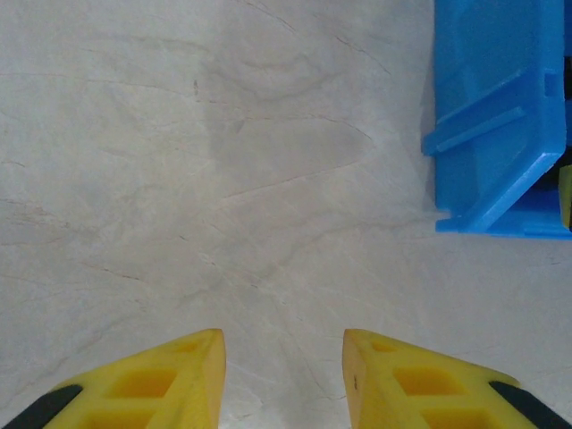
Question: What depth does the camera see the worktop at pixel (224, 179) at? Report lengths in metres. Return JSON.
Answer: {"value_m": 0.248}

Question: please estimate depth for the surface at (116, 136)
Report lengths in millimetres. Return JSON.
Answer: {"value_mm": 241}

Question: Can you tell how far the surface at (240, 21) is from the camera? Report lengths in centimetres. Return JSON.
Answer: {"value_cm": 25.8}

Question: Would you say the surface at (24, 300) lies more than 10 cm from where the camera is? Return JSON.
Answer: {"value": true}

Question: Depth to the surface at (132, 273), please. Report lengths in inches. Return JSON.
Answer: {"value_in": 9.3}

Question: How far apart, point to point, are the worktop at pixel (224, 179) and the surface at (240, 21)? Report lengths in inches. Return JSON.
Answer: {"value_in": 4.7}

